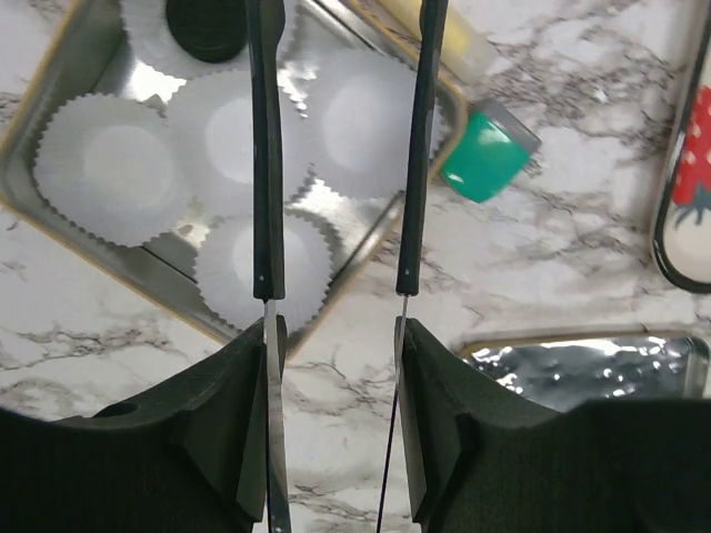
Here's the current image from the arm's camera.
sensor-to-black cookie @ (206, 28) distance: 9.0 in
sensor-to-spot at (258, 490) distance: 4.5 in
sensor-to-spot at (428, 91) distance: 4.7 in
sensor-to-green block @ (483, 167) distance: 10.1 in
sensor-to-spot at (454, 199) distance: 11.1 in
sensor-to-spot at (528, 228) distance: 11.4 in
